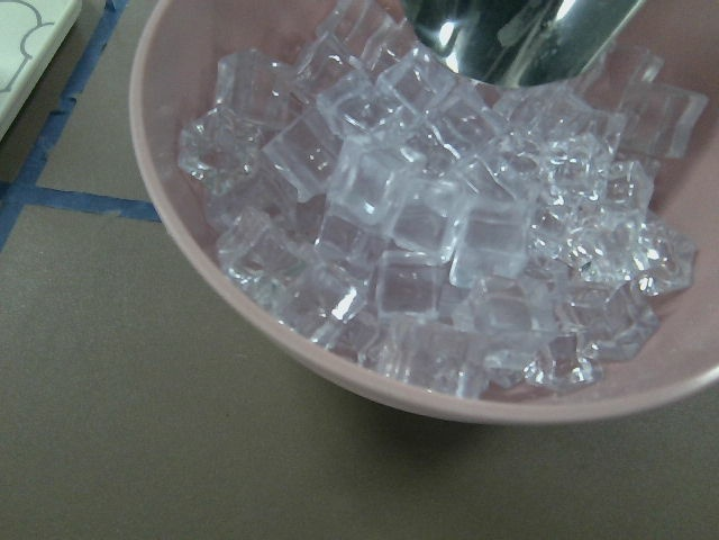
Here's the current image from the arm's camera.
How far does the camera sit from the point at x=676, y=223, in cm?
19.6 centimeters

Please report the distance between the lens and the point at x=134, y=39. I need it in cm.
28.5 centimeters

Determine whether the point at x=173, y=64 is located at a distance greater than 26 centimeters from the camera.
no

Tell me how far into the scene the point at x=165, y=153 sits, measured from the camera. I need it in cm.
14.8 centimeters

